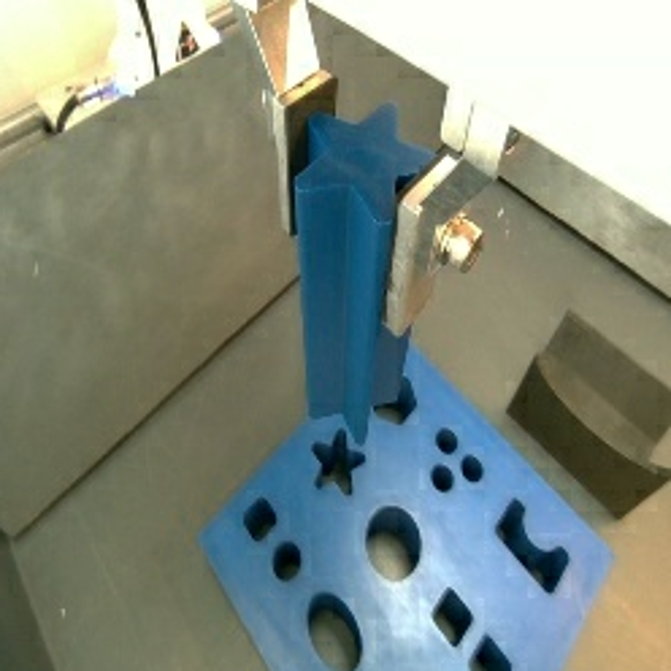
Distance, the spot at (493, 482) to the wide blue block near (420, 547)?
Roughly 3.0 inches
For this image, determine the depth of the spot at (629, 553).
Roughly 14.8 inches
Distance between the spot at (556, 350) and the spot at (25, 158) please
Roughly 21.0 inches
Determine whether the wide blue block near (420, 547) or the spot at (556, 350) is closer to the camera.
The wide blue block near (420, 547)
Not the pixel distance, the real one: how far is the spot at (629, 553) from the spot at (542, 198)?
Roughly 13.8 inches
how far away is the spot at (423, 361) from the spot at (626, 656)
Roughly 9.4 inches
